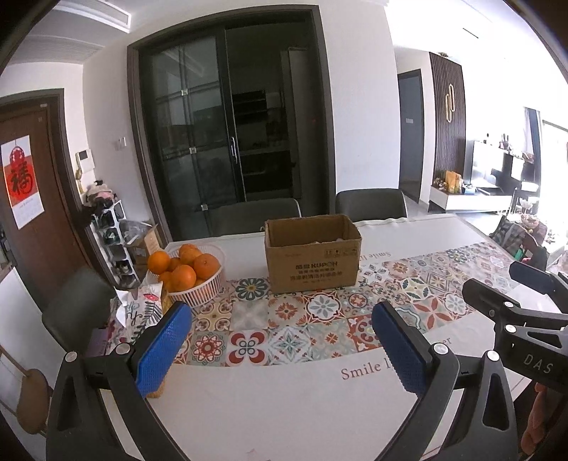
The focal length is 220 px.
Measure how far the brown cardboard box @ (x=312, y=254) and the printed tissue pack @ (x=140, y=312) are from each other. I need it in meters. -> 0.395 m.
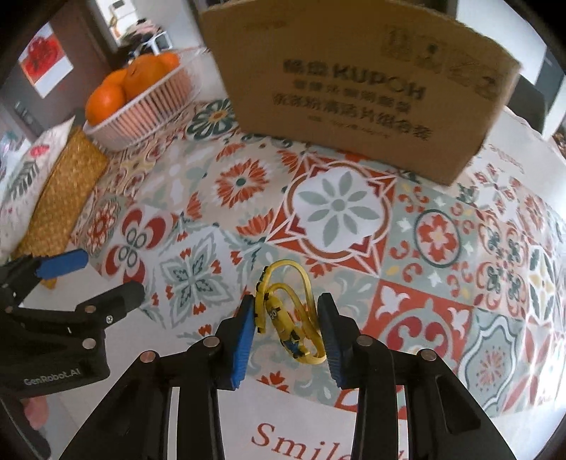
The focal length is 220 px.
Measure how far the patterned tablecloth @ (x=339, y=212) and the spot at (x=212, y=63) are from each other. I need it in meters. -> 0.490 m.
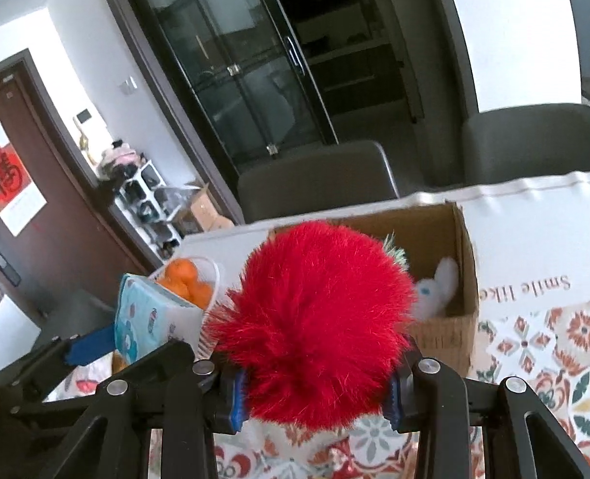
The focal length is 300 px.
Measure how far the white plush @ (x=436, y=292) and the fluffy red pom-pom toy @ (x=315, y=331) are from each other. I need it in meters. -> 0.279 m.
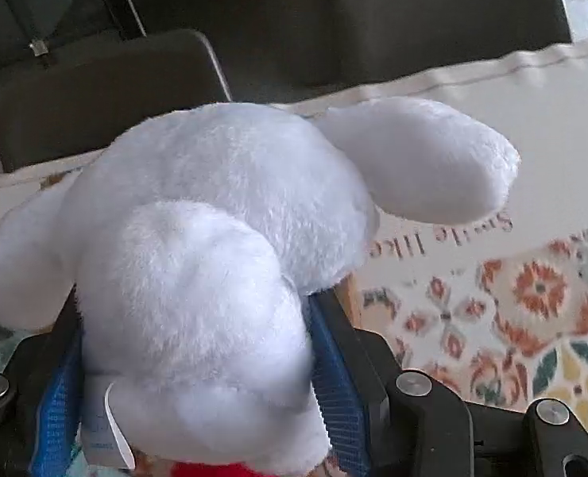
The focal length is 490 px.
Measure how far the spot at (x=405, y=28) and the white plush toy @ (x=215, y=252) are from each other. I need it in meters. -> 0.625 m.
